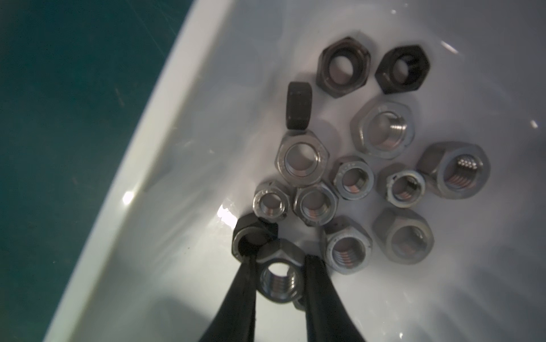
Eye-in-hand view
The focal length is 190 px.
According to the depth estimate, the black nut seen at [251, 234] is 4 inches from the camera.
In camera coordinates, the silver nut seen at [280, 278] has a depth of 4 inches.
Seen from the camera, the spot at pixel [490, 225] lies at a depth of 4 inches.
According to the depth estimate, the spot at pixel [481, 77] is 4 inches from the camera.
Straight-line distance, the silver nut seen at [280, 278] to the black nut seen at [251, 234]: 1 inch.
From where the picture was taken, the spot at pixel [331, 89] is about 3 inches away.
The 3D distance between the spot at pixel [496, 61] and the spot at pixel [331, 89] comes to 3 inches.
